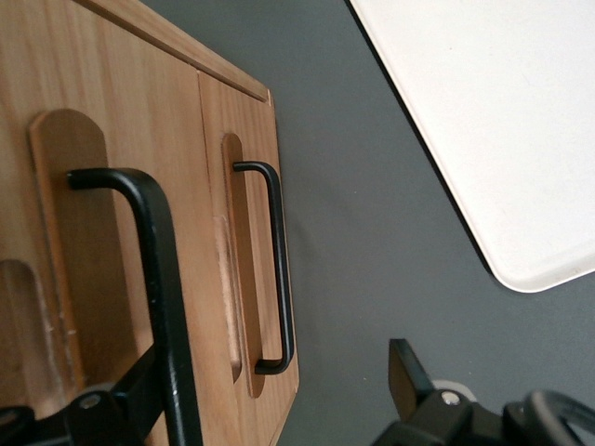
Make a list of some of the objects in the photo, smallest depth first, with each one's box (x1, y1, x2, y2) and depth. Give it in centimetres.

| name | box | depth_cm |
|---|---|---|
| wooden cabinet | [0, 0, 298, 445] | 12.5 |
| white tray | [351, 0, 595, 293] | 33.3 |

